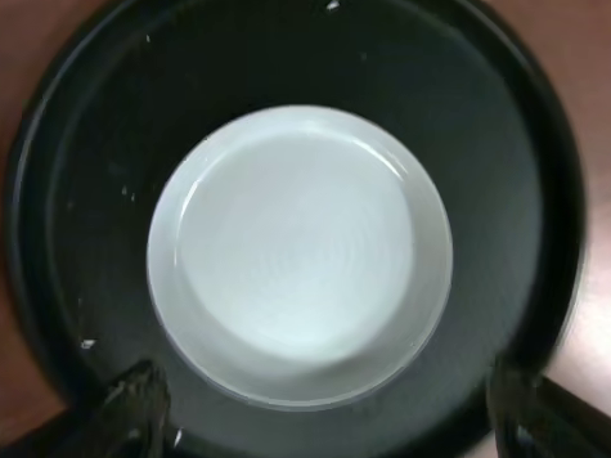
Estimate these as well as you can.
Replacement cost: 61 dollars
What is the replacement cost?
The replacement cost is 61 dollars.

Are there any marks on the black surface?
Yes, there are a few small pale specks scattered on it.

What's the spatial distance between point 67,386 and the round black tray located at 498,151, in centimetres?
About 31.7 centimetres

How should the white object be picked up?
Grip it gently by its raised rim and lift it straight up, keeping it level.

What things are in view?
A round white dish-like object sits in a round black tray on a reddish-brown surface, with dark gripper fingers at the bottom edge.

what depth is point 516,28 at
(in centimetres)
About 27.1 centimetres

